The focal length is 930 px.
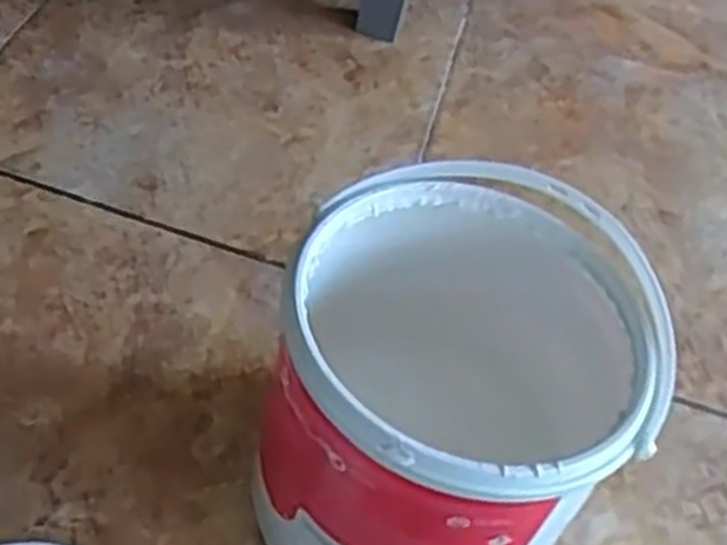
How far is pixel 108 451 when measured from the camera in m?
0.589

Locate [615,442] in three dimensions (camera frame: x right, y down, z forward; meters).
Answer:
(0.106, 0.071, 0.446)

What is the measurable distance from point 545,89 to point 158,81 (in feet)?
1.220

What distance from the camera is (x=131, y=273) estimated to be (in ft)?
2.237

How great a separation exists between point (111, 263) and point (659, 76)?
0.586 meters

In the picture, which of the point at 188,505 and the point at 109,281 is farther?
the point at 109,281

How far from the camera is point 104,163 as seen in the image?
74.9 cm

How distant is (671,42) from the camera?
101.5 centimetres

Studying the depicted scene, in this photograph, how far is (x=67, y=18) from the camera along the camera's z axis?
861mm

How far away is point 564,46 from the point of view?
97.8 centimetres

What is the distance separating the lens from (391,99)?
0.874 metres

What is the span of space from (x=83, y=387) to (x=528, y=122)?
489 millimetres

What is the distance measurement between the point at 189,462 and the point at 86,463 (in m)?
0.064

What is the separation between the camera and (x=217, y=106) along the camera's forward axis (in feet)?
2.691

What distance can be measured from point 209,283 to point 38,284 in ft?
0.413

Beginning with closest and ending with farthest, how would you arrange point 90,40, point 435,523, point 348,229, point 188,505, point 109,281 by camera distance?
point 435,523, point 348,229, point 188,505, point 109,281, point 90,40

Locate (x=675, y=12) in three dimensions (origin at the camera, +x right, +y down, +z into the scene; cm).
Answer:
(33.3, -28.5, 105.3)

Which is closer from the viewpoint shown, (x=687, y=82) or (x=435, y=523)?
(x=435, y=523)

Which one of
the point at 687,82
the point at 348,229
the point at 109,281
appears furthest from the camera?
the point at 687,82

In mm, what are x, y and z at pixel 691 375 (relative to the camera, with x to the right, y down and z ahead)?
(225, 68, 726)

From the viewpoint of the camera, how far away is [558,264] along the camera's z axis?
1.721 feet

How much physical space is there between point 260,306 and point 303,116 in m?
0.219

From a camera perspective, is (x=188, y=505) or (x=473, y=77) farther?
(x=473, y=77)
